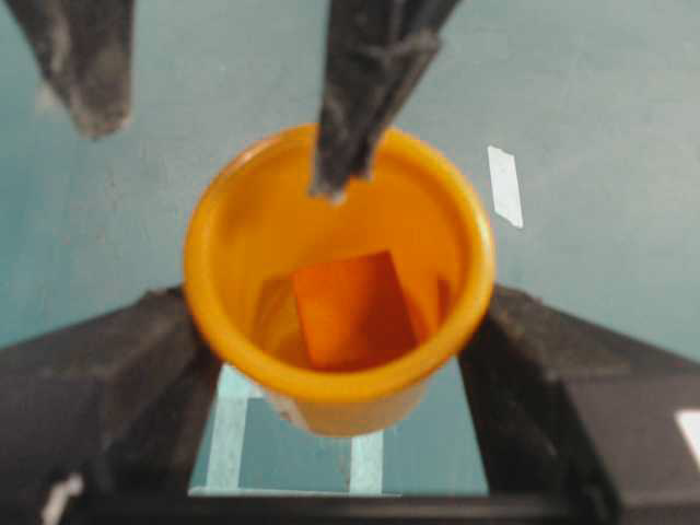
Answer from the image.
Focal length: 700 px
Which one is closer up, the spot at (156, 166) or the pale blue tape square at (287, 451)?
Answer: The pale blue tape square at (287, 451) is nearer.
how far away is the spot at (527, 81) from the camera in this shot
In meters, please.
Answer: Roughly 0.334m.
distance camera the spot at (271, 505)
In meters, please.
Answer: It's roughly 0.077m from the lens.
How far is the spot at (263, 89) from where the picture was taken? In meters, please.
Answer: I'd estimate 0.332m.
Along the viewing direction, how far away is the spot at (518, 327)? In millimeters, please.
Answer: About 106mm from the camera.
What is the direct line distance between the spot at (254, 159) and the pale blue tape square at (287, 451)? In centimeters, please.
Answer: I'd say 15.1cm.
